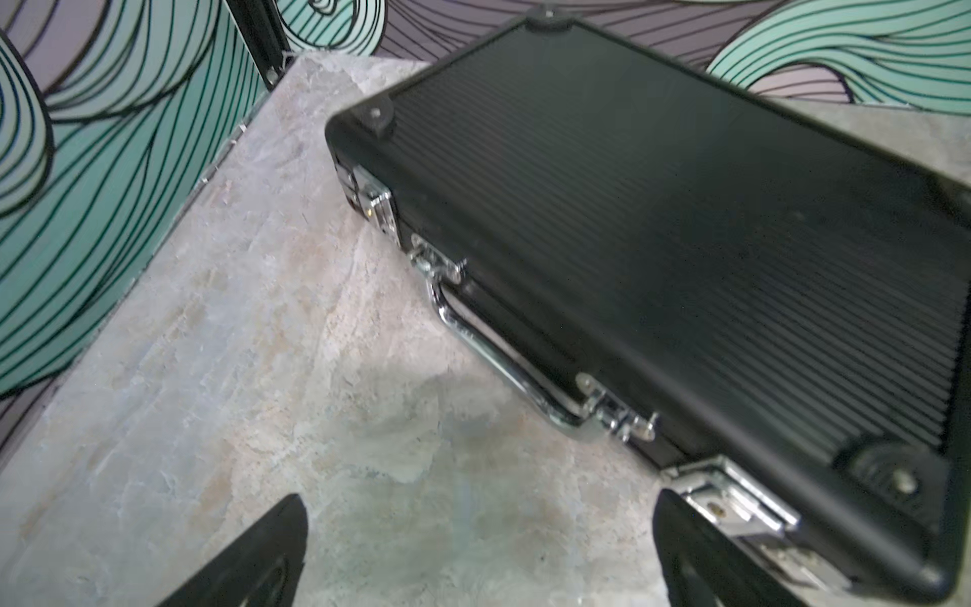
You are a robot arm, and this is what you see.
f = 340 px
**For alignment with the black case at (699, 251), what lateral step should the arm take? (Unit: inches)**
4.0 to the right

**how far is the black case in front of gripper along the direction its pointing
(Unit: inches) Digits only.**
3.5

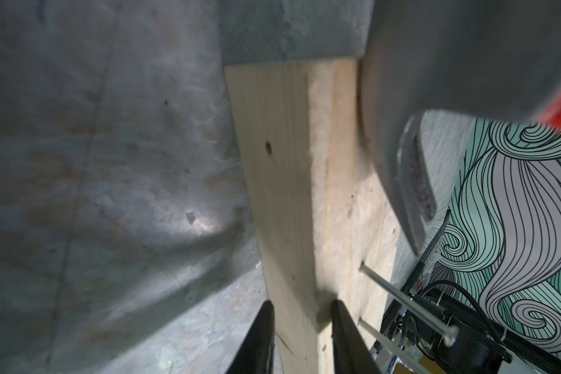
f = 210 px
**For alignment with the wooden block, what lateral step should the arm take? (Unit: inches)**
0.3 to the right

